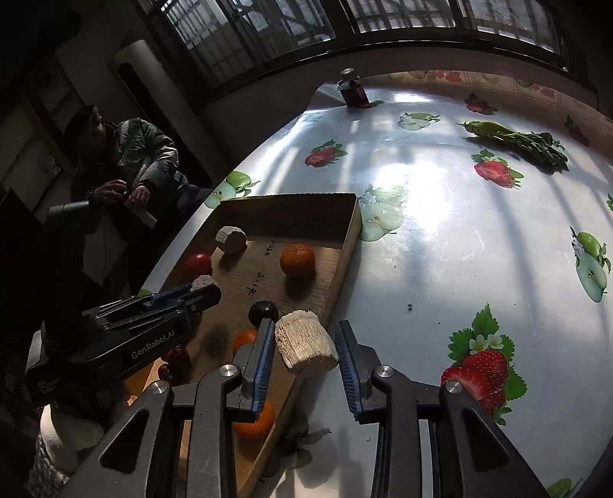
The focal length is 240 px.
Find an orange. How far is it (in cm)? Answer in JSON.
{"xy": [297, 256], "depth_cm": 20.8}
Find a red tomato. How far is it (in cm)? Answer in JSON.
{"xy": [199, 263], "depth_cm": 27.0}
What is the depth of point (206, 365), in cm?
20.5
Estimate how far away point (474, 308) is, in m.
0.15
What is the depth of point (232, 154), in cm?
179.9
